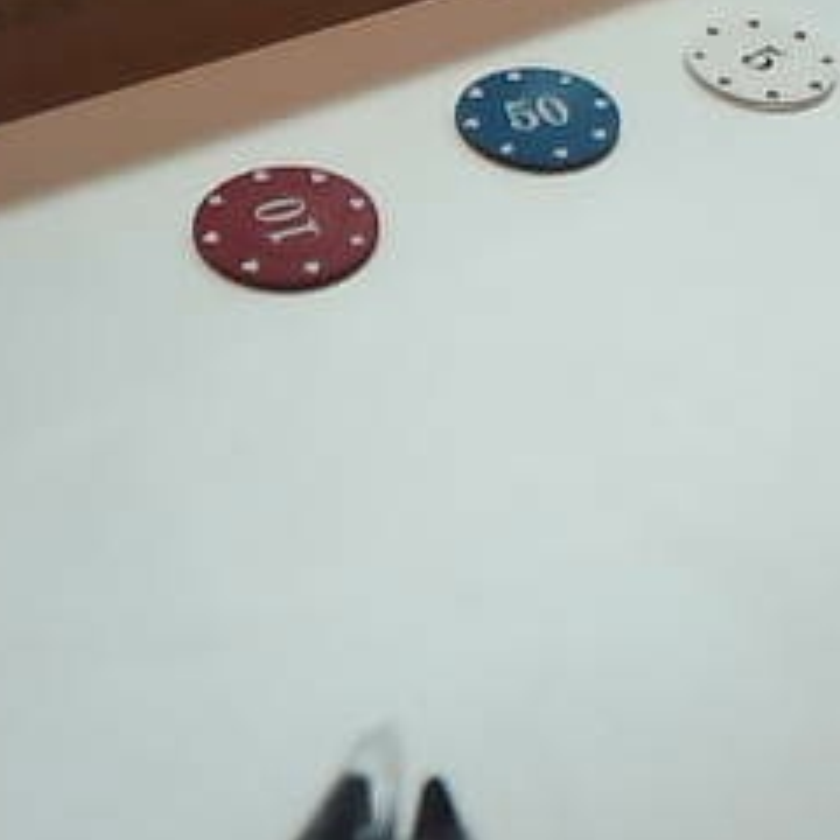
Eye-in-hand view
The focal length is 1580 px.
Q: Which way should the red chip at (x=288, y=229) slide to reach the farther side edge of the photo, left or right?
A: right
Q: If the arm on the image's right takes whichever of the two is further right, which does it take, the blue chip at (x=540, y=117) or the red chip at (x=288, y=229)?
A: the blue chip
